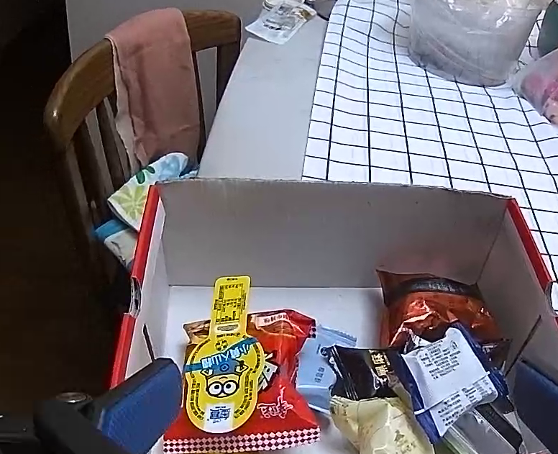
Who's farther from the camera here, the spot at pixel (211,207) or the spot at pixel (430,407)? Tell me briefly.
The spot at pixel (211,207).
Who's farther from the camera here, the spot at pixel (1,399) or the spot at pixel (370,137)? Tell me briefly.
The spot at pixel (1,399).
Who's farther from the camera here, the spot at pixel (512,65) or the spot at pixel (300,319)? Tell me briefly.
The spot at pixel (512,65).
Let me know the depth of the spot at pixel (537,227). Report lengths in cm. Tell me briefly.
53.5 centimeters.
Q: distance between the spot at pixel (211,207) and the spot at pixel (537,227)? Report lengths in cm. Tell me briefly.
approx 35.5 centimeters
What's the distance between the spot at pixel (300,319) and the spot at pixel (1,399)? Report lengths in cm. Tell me briefly.
~107.3 centimeters
